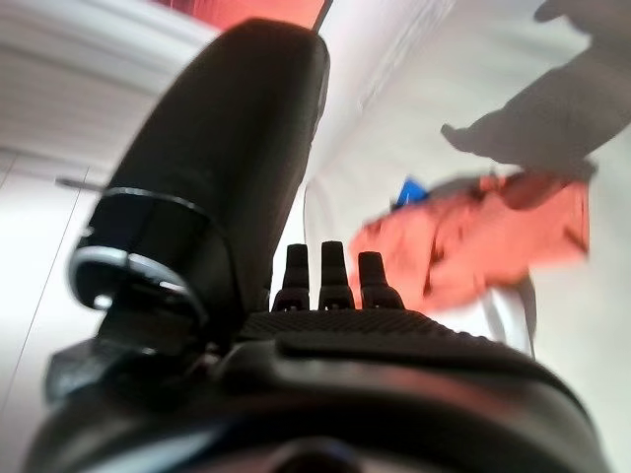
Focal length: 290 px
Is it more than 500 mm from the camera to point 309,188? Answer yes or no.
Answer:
Yes.
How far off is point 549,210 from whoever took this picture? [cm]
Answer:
Estimated at 23 cm.
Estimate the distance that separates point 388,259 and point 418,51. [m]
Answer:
roughly 0.36 m
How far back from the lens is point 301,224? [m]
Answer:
Roughly 0.69 m from the viewpoint.
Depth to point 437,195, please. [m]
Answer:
The camera is 0.37 m from point 437,195.
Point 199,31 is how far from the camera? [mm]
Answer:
It's about 1495 mm away.
